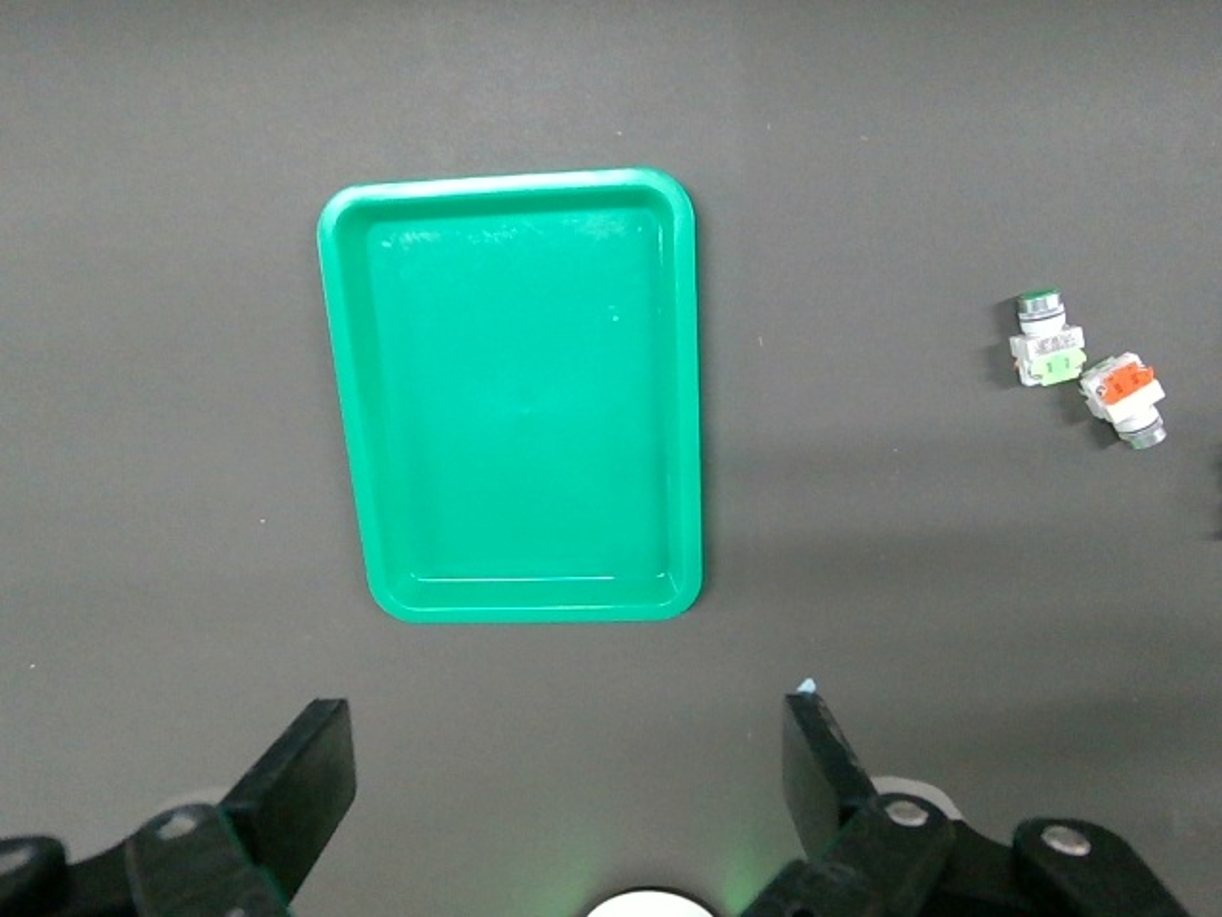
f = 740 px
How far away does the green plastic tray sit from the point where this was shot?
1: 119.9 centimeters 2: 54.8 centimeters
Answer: 2: 54.8 centimeters
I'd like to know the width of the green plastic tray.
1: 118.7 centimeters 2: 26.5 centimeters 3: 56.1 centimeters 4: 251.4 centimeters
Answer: 2: 26.5 centimeters
